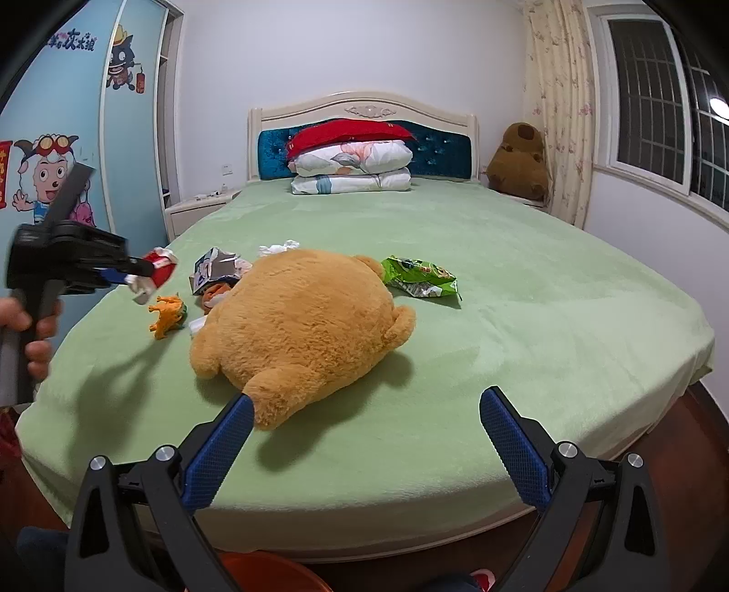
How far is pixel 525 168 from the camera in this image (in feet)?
5.62

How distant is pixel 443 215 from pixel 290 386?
91.4 cm

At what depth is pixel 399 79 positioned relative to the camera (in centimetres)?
156.5

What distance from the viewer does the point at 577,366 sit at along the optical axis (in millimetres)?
262

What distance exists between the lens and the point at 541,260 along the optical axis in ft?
1.90

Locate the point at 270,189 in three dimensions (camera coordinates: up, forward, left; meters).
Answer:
(0.785, 1.528, 0.592)

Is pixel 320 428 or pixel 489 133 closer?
pixel 320 428

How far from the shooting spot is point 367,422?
0.22m

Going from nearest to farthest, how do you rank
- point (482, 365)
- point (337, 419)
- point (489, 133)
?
point (337, 419), point (482, 365), point (489, 133)

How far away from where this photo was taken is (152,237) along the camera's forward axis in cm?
147.2

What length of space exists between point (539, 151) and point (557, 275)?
2.01 metres

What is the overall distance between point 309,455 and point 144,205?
6.644 ft

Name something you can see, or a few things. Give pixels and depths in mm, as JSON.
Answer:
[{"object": "brown plush", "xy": [520, 162], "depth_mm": 1732}, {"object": "orange toy dinosaur", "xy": [167, 315], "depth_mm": 312}, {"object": "wrapper", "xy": [155, 273], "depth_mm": 249}, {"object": "big tan plush bear", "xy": [296, 328], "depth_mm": 202}, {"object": "green snack bag", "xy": [422, 278], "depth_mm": 391}]

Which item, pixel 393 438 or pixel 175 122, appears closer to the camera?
pixel 393 438

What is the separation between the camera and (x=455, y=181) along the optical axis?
1.95 meters

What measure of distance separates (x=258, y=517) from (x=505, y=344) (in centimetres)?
30.9

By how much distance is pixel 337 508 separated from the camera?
163 mm

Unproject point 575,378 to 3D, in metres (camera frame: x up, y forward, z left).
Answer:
(-0.069, 0.248, -0.235)
